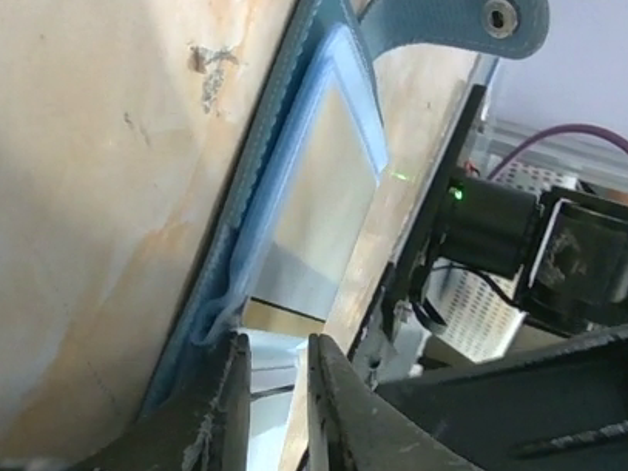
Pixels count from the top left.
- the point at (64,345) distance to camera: 9 centimeters.
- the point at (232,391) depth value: 11 centimeters.
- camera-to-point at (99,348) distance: 10 centimeters.
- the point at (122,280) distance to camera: 10 centimeters.
